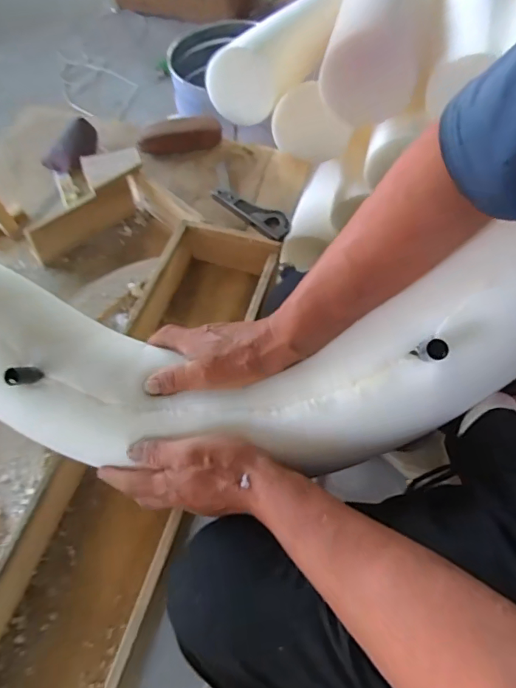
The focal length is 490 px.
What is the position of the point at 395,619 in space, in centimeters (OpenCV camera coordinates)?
(8.3, 16.6, 31.8)

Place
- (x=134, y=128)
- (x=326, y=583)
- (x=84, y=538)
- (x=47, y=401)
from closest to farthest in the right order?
(x=326, y=583) < (x=47, y=401) < (x=84, y=538) < (x=134, y=128)

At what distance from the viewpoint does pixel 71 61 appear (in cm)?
166.5

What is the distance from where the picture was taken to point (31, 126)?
0.91 metres

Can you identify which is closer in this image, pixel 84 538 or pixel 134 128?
pixel 84 538

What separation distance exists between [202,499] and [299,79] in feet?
2.46

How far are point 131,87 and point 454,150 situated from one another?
1566mm

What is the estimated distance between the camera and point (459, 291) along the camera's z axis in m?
0.40

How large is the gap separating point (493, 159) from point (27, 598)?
1.935 feet

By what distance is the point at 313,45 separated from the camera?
83.7 cm

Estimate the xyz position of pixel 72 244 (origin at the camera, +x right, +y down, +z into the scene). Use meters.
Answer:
(-0.295, -0.158, 0.750)

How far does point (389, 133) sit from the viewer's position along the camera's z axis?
29.09 inches

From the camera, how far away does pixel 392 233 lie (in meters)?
0.39

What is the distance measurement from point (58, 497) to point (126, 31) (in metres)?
1.78

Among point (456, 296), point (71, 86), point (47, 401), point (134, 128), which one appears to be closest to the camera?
point (456, 296)

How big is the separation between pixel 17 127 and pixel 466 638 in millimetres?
1019

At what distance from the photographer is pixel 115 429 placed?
1.474 ft

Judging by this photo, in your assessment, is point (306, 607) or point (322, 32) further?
point (322, 32)

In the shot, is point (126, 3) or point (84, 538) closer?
point (84, 538)

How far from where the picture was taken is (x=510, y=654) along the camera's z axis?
294 mm

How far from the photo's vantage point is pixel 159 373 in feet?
1.49

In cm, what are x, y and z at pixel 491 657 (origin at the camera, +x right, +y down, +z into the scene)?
(12.8, 17.2, 29.3)

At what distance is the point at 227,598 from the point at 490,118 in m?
0.39
